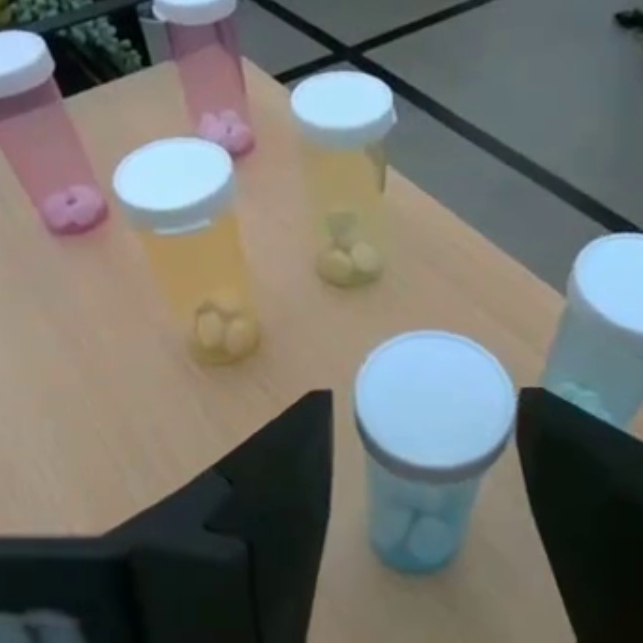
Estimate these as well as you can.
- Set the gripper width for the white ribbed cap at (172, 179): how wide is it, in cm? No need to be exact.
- 3 centimeters
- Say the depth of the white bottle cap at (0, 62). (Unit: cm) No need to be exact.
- 17 centimeters
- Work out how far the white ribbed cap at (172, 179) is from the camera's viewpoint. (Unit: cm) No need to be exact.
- 13 centimeters
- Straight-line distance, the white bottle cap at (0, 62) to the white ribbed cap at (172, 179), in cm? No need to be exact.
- 8 centimeters
